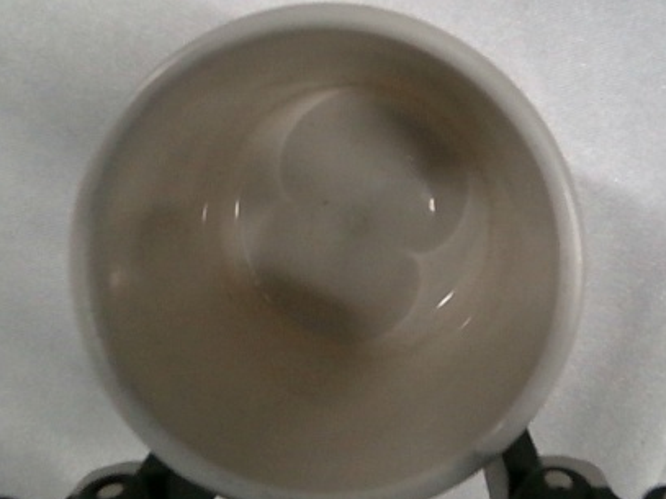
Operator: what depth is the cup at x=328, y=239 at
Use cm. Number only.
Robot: 17.3
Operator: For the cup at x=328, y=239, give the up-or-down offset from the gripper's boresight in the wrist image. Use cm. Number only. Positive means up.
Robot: +4.3
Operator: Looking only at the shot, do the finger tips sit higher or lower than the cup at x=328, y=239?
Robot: lower
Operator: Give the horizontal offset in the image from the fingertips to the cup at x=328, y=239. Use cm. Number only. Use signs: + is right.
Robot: -0.7
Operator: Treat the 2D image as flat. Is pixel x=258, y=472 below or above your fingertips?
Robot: below
